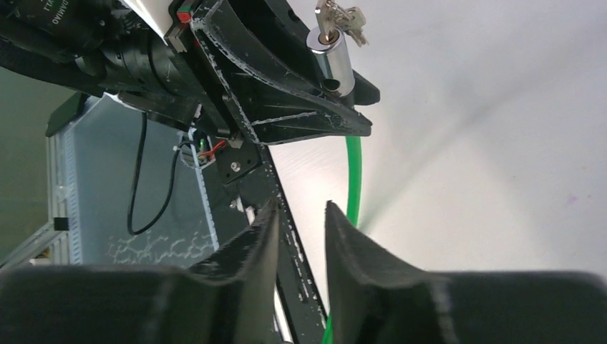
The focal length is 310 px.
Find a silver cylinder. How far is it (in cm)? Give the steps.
Pixel: (331, 54)
Edge pixels: (319, 64), (349, 57)
Apparent size = sqrt((349 - 319)^2 + (64 - 57)^2) = 31 px
Physical size ≈ 1.7 cm
Distance from the camera = focal length * physical size / apparent size = 310 * 1.7 / 31 = 17.0 cm
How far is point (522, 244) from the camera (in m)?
0.269
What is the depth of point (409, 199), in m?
0.322
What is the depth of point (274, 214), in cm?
12.2
